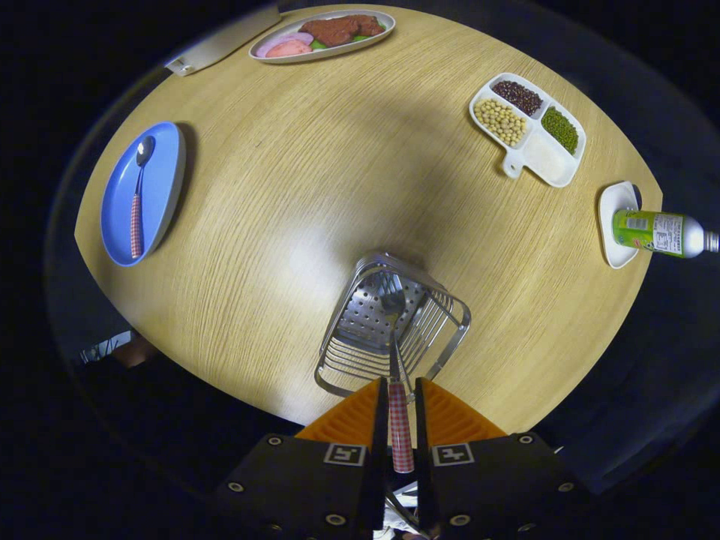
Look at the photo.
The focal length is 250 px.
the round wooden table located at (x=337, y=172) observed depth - 21.8 centimetres
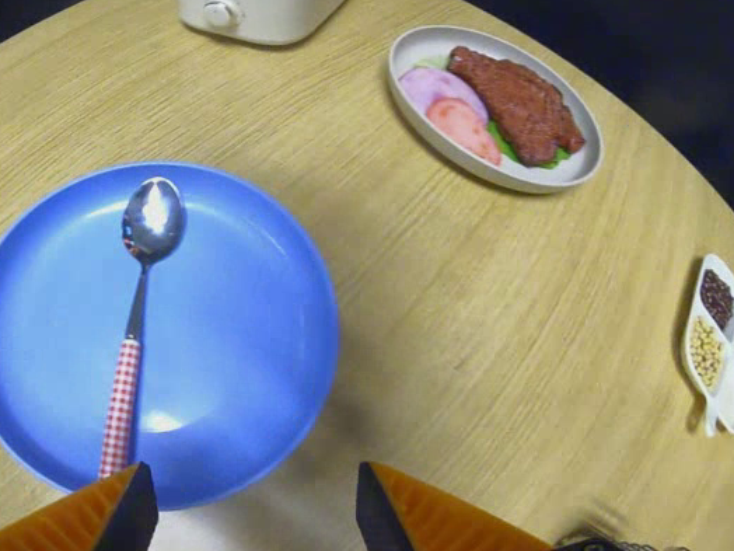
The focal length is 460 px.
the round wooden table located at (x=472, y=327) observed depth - 28.9 centimetres
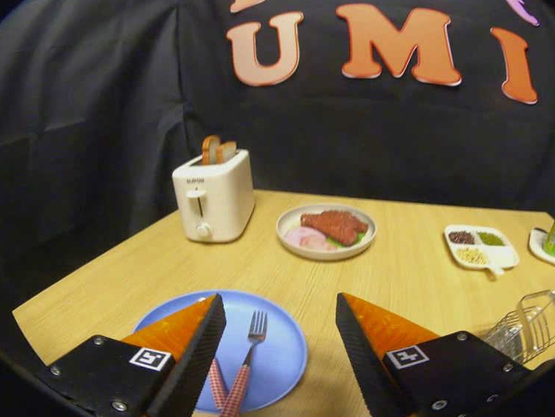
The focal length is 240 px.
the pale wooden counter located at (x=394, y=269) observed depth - 36.2 centimetres
